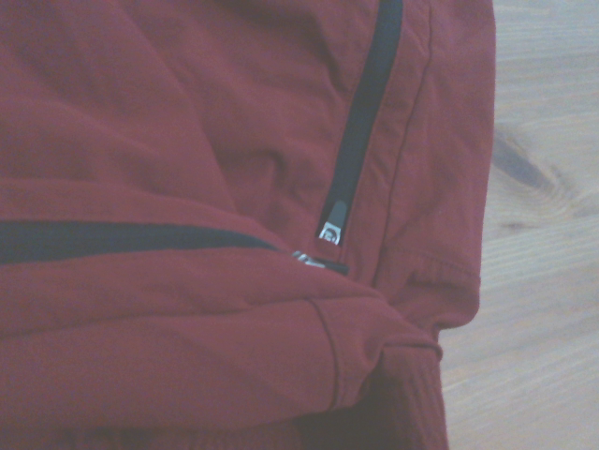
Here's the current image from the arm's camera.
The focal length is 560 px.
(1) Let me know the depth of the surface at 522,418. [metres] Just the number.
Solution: 0.215
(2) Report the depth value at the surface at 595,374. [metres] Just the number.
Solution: 0.233
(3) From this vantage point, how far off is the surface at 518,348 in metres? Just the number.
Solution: 0.222
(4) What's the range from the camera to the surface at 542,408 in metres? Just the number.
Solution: 0.220
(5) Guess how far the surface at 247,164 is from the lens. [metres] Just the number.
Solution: 0.190
